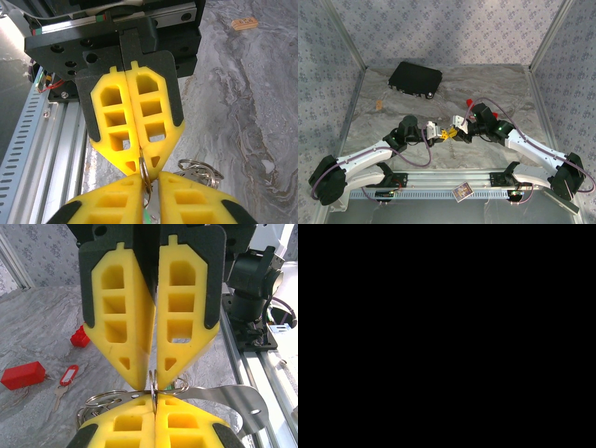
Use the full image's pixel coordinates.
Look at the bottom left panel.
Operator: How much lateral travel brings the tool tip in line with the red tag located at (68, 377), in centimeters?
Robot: 15.9 cm left
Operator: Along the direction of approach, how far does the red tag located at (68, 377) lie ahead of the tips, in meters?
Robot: around 0.203 m
